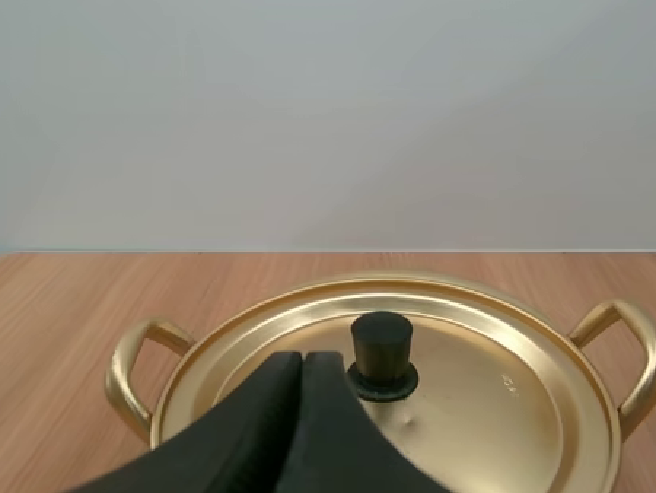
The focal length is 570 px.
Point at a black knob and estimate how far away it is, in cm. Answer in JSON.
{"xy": [384, 375], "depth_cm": 20.5}
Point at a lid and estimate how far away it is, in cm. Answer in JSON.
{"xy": [508, 416], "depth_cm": 20.9}
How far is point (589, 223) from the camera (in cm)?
43.1
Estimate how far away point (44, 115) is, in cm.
40.5
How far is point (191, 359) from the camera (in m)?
0.232
